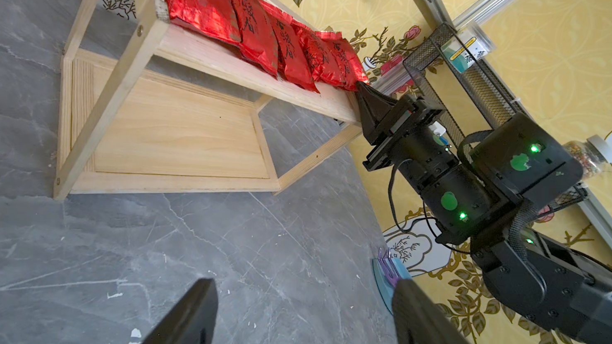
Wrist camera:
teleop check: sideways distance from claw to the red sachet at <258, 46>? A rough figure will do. Left by 34 mm.
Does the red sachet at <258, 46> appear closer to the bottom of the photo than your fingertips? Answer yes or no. No.
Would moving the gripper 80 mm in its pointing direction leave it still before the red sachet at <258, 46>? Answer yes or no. Yes.
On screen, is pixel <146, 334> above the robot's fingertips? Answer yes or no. No.
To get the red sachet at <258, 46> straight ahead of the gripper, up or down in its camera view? Up.
